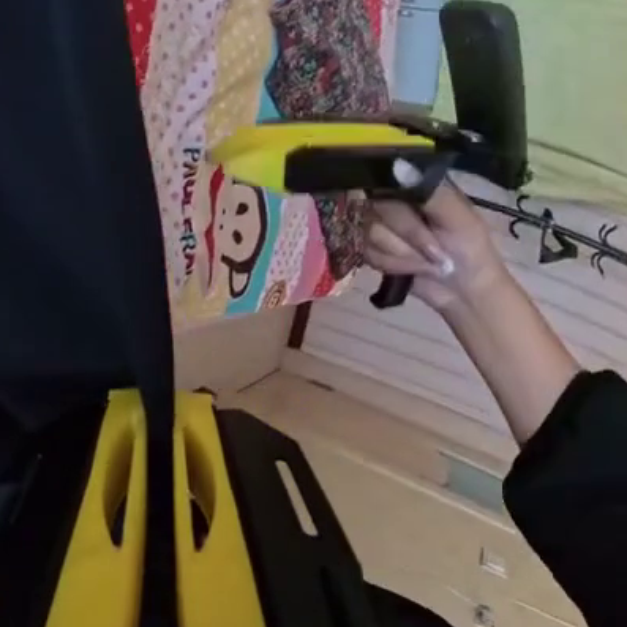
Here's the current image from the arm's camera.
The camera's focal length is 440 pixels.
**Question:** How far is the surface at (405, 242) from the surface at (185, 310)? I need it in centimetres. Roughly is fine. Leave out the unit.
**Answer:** 25

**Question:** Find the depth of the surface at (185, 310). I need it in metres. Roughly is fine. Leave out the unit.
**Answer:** 0.44

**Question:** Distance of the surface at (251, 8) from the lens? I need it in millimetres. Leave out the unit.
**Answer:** 414

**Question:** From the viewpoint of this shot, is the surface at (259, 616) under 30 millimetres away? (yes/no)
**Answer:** no

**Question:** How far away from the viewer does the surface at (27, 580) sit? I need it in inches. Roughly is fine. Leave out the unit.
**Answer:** 2

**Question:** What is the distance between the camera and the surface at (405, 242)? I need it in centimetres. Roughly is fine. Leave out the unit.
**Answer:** 28

